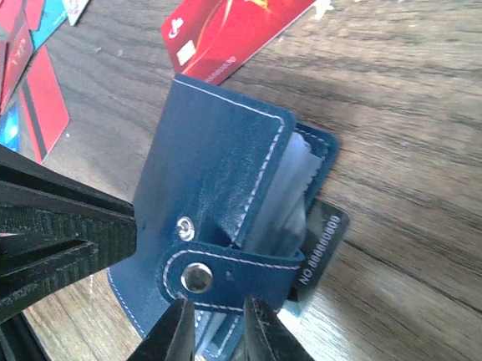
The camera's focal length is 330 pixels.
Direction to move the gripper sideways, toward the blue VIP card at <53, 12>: left.
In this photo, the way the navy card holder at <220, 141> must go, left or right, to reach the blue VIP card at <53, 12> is left.
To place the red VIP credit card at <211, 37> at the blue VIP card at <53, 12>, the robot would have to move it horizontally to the left in the image.
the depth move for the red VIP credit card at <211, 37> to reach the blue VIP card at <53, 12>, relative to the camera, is farther
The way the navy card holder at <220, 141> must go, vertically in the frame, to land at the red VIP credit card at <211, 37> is up.
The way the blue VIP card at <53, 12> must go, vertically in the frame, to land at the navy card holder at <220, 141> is down.
